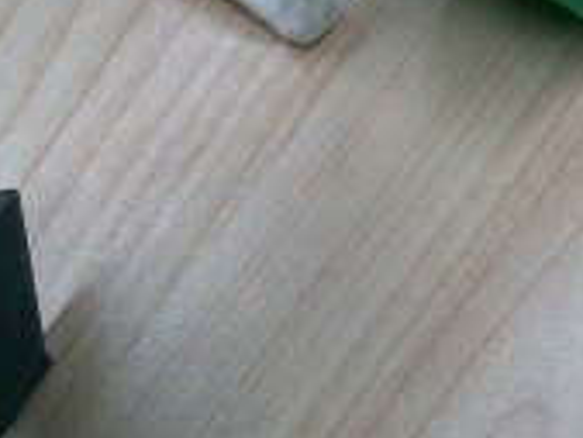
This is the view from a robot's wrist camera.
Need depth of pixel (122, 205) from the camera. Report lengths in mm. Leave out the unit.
106
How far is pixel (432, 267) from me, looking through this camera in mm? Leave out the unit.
100
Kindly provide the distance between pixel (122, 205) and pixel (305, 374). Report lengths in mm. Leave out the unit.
35
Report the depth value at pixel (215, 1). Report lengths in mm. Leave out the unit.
121
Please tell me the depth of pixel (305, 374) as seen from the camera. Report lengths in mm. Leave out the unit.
95
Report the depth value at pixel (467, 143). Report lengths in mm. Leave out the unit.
108
